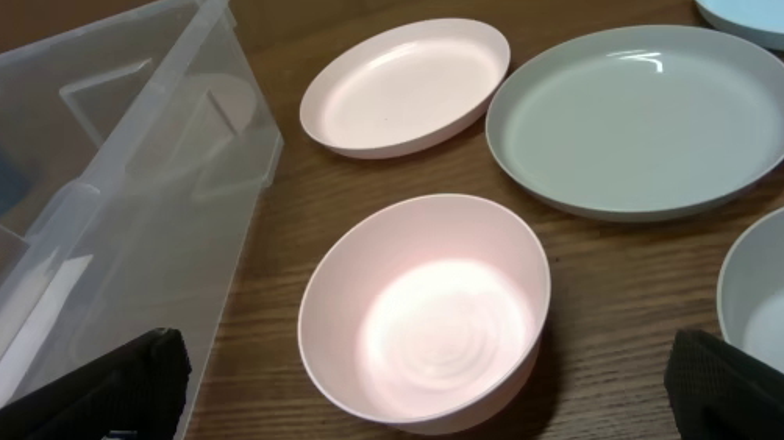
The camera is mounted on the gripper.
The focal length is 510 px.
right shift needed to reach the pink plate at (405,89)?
No
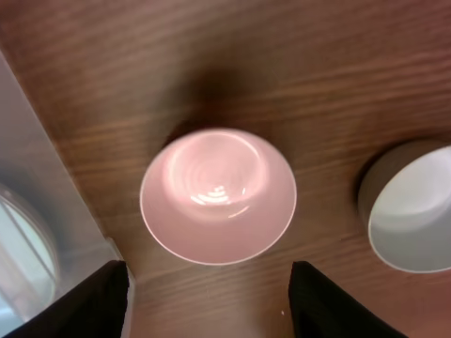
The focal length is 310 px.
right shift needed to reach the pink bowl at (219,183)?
Yes
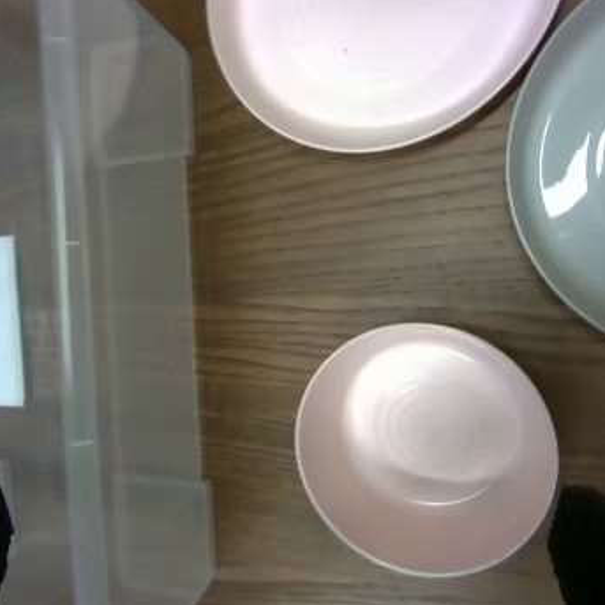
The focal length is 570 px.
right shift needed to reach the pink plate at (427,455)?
Yes
